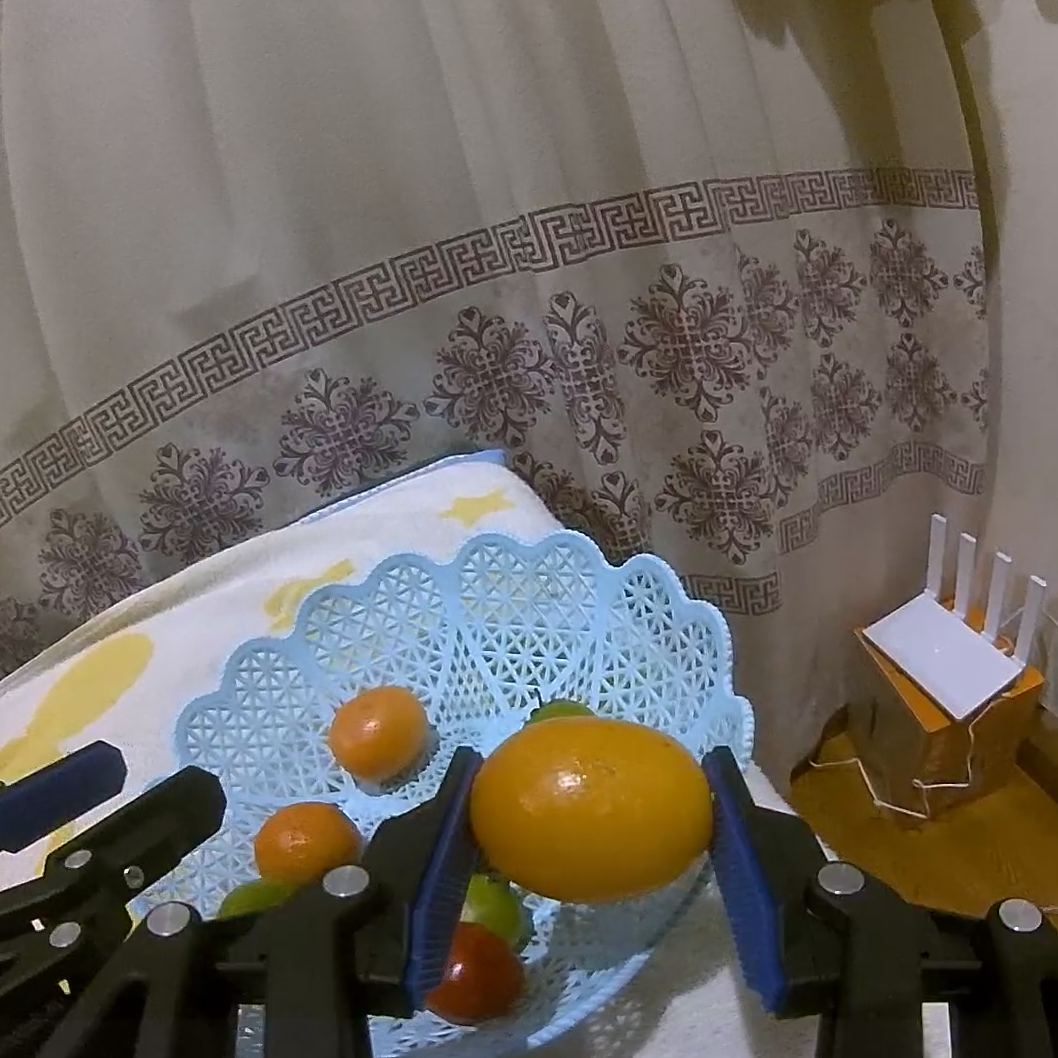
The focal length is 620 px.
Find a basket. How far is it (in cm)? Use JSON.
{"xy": [503, 629], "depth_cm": 26.1}
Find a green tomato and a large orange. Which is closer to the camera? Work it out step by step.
Green tomato: at (247, 891), depth: about 14.7 cm
Large orange: at (586, 810), depth: about 9.5 cm
Compare the depths: 9.5 < 14.7
Closer: large orange
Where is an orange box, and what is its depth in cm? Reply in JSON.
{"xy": [908, 742], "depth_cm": 78.3}
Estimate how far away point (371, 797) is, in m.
0.229
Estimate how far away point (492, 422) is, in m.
0.574
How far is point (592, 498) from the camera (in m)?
0.545
